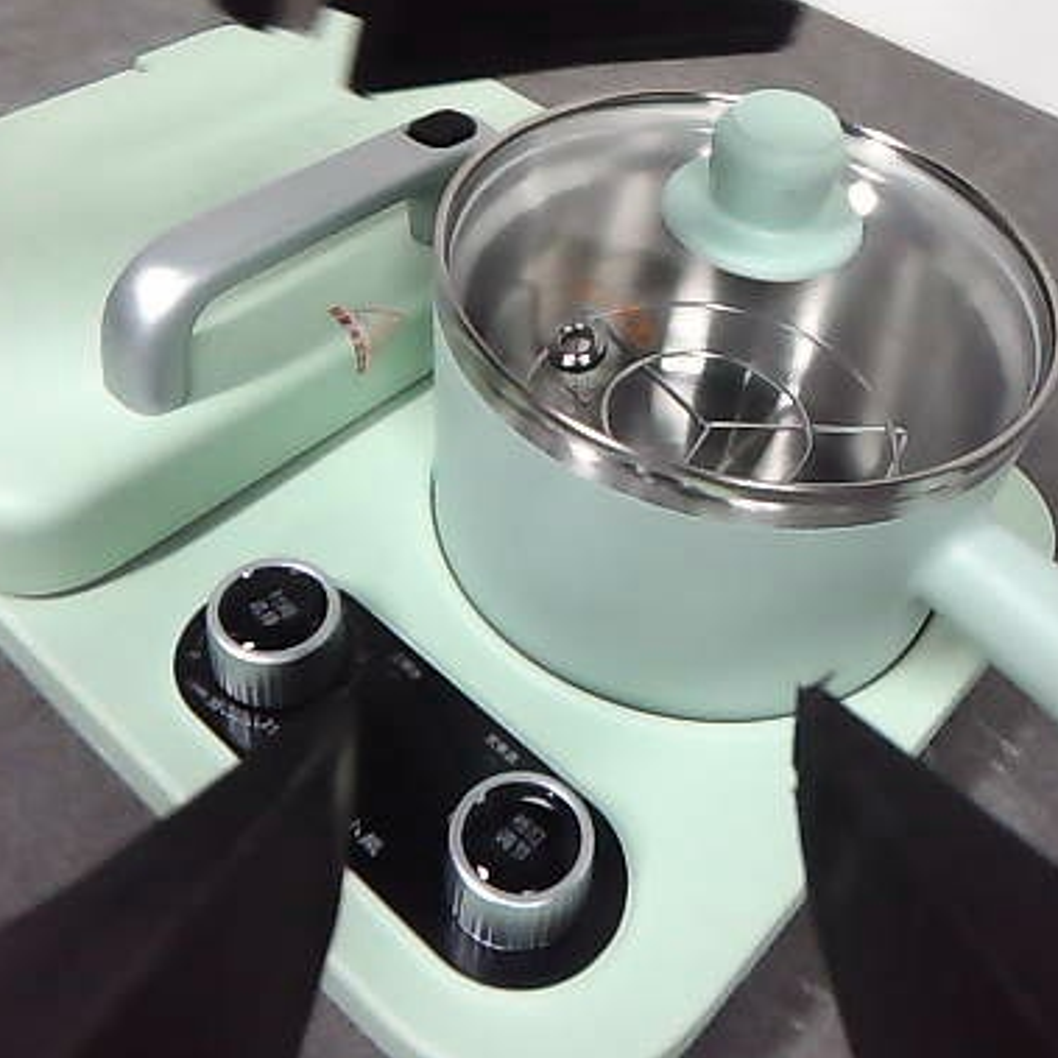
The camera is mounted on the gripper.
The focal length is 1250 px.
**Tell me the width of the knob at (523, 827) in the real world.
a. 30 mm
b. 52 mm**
a. 30 mm

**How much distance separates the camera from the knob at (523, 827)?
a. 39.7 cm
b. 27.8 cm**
b. 27.8 cm

